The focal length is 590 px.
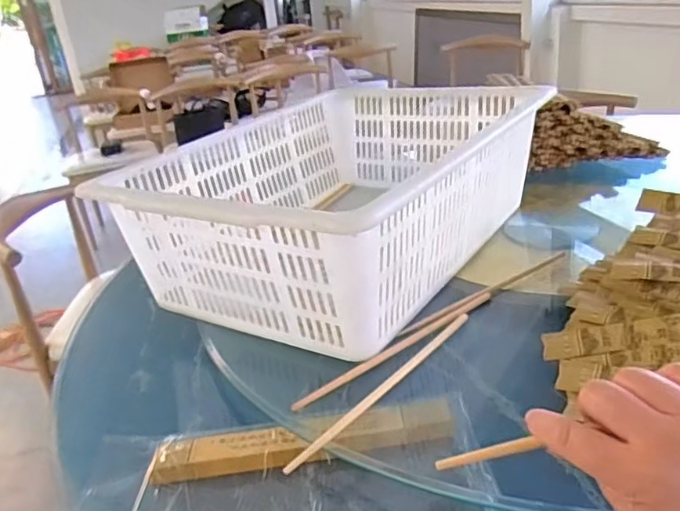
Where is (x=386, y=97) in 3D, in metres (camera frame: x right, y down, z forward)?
(0.070, -0.236, 0.885)

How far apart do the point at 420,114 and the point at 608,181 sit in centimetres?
32.2

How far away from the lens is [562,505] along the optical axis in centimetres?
41.3

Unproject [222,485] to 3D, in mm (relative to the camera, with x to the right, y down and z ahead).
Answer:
(-96, 187, 481)

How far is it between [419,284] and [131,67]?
215.1 centimetres

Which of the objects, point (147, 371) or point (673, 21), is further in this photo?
point (673, 21)

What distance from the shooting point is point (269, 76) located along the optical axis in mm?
2456

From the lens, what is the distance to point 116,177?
0.655 metres

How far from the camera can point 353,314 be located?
527 millimetres

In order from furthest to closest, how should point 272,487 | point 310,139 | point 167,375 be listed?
point 310,139 > point 167,375 > point 272,487

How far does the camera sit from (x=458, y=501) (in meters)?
0.447

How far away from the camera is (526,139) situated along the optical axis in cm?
75.2

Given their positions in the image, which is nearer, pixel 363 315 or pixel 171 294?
pixel 363 315

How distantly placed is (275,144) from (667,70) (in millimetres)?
1602

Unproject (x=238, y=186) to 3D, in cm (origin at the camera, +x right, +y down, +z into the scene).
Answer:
(-13.5, -9.1, 78.9)

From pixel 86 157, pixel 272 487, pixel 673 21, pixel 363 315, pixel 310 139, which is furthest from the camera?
pixel 86 157

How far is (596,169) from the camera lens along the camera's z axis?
92.3 centimetres

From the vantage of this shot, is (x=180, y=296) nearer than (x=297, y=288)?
No

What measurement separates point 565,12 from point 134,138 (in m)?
1.686

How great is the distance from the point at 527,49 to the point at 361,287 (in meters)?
2.049

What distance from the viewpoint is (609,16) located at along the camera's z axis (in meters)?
2.002

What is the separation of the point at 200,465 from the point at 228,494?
0.036 metres

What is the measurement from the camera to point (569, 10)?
212.2 cm
